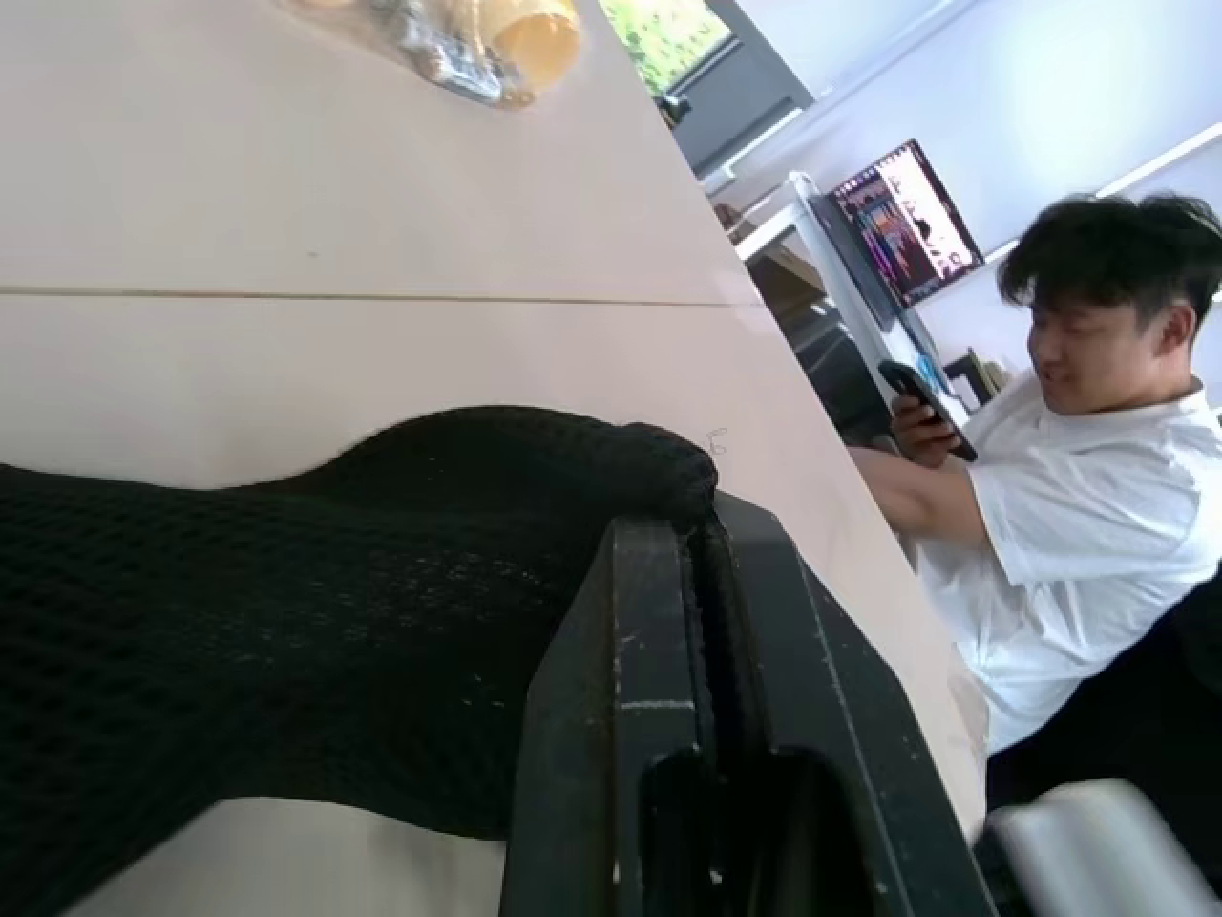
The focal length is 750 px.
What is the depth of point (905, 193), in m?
1.375
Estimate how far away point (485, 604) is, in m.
0.089
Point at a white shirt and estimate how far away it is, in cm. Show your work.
Pixel: (1100, 505)
Opposite edges: (968, 424), (1148, 629)
Apparent span = sqrt((1148 - 968)^2 + (629 - 424)^2) = 273 px
Actual span ≈ 32.5 cm
Depth = focal length * actual span / apparent span = 750 * 32.5 / 273 = 89.3 cm
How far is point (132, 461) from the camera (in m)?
0.152
